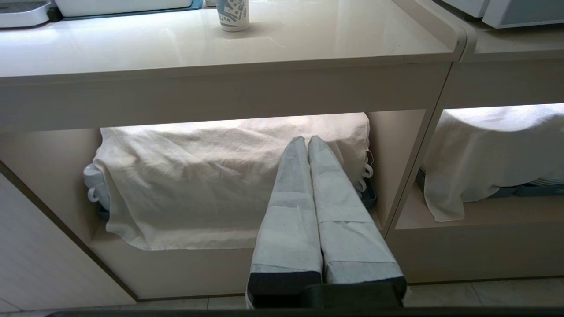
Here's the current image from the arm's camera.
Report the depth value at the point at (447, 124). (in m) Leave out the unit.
0.743
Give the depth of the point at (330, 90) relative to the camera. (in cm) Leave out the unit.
46.4
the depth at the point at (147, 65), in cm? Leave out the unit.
43.2
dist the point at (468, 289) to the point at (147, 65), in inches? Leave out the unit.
48.4
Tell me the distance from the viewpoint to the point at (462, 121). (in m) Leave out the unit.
0.718
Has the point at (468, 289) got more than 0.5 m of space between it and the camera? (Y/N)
Y
